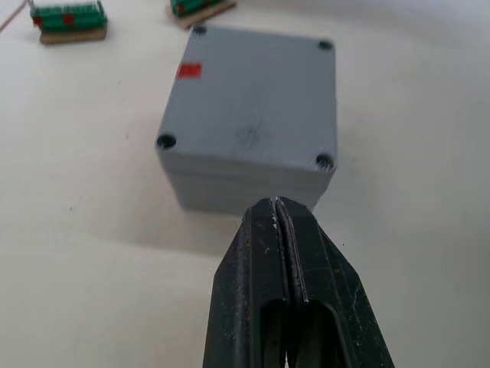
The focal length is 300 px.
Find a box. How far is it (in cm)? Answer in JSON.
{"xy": [247, 133], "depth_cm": 11.9}
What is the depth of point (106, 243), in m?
0.155
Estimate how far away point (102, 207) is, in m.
0.164
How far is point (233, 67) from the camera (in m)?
0.136
